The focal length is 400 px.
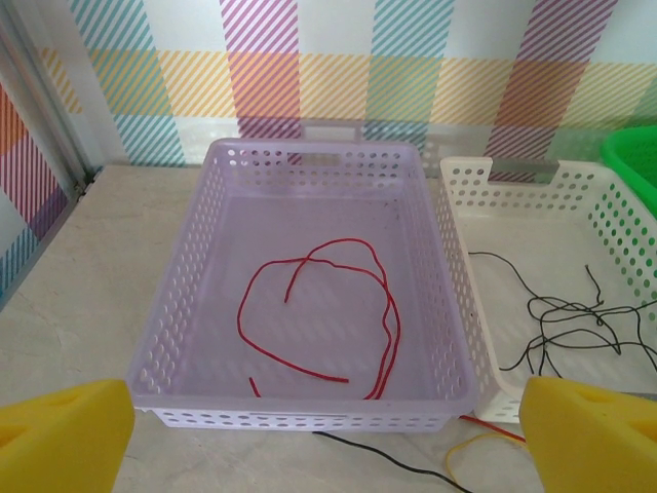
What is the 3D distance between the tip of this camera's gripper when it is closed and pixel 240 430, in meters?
0.286

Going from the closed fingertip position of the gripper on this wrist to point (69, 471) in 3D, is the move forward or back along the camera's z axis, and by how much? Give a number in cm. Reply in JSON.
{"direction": "back", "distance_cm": 2.1}

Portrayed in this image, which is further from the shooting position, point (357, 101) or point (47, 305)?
point (357, 101)

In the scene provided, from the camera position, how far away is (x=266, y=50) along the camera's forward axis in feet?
1.593

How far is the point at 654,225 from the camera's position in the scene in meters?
0.404

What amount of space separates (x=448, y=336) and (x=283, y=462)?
0.556 ft

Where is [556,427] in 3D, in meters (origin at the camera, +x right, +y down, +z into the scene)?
(0.047, 0.036, 0.081)

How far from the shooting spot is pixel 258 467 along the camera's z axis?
323 millimetres

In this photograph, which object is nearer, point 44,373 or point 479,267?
point 44,373

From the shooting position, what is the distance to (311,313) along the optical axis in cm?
42.2

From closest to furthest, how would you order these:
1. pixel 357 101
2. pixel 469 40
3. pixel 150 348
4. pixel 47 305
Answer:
1. pixel 150 348
2. pixel 47 305
3. pixel 469 40
4. pixel 357 101

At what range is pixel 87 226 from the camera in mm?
511

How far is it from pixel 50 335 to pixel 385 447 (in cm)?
34.3

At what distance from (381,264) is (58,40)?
475 mm

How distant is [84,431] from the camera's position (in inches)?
3.01

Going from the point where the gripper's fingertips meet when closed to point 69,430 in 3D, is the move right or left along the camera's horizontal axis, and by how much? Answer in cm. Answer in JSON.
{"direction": "left", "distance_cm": 4.7}

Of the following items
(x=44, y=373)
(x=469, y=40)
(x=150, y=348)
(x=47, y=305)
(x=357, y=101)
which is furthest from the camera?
(x=357, y=101)

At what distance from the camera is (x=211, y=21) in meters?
0.464

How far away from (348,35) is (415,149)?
0.507ft

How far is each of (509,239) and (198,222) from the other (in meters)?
0.371

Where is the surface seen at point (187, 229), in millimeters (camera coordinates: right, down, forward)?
(-134, -18, 400)

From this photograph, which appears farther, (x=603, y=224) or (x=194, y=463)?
(x=603, y=224)

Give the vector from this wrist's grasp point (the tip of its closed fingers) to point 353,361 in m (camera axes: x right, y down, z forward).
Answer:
(0.029, 0.073, 0.293)

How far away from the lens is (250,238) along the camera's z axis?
0.495m

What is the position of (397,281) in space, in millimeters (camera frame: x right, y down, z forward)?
(84, 38, 452)

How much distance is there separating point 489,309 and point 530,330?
4.4 centimetres

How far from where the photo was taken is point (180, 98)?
0.534 metres
